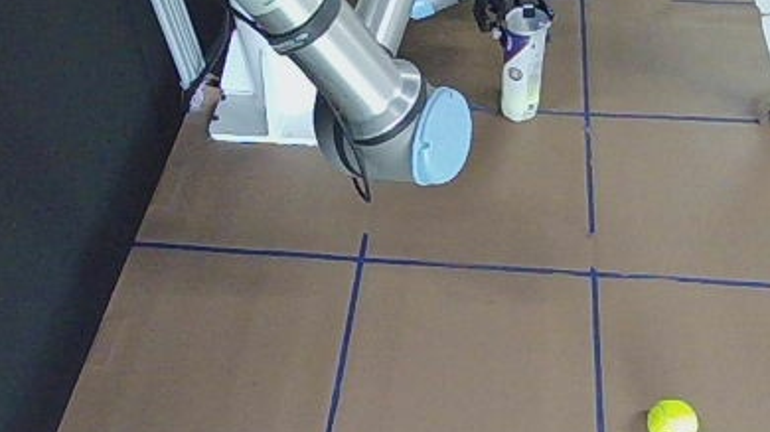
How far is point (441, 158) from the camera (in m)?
0.88
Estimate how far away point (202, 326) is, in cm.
117.8
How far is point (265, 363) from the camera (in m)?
1.13
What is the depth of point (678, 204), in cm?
132.8
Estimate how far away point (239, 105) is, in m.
1.45
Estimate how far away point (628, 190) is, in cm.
134.8
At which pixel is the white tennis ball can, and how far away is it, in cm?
(524, 30), 132.2 cm
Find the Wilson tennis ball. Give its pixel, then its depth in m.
(672, 423), 1.019 m
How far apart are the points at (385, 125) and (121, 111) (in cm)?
78.0
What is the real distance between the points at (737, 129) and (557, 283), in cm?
53.8
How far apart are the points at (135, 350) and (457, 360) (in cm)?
50.6
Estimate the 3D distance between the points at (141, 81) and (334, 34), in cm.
87.3
